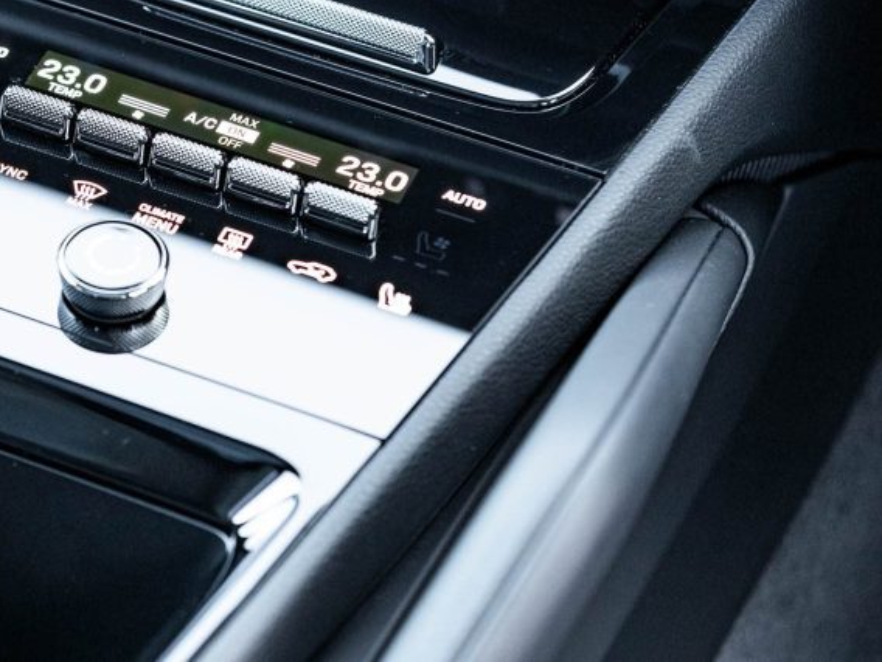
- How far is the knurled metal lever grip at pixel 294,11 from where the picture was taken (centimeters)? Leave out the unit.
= 89.6
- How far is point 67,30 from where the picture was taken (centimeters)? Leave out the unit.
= 90.0
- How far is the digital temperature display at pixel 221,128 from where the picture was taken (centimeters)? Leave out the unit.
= 87.3
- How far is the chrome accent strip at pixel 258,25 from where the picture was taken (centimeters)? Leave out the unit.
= 89.6
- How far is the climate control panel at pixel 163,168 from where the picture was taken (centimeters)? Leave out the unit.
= 86.8
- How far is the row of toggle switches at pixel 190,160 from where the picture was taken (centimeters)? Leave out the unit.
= 86.6
